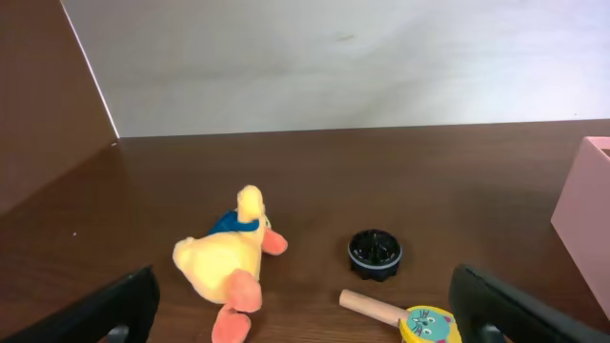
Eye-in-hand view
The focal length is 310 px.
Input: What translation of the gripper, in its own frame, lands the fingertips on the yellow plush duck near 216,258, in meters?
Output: left by 0.077 m / down by 0.112 m / forward by 0.136 m
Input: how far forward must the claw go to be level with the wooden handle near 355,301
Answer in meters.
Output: 0.121 m
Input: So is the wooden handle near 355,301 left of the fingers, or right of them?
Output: right
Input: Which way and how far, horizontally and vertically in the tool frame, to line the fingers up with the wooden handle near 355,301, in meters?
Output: right by 0.043 m / down by 0.147 m
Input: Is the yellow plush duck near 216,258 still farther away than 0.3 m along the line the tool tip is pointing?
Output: nope
